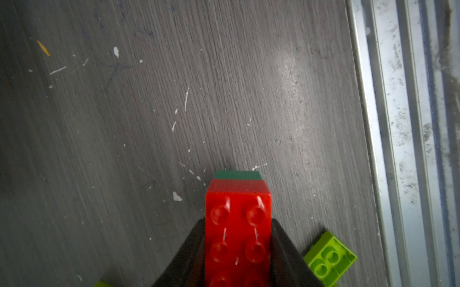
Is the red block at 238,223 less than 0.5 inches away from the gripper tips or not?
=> Nope.
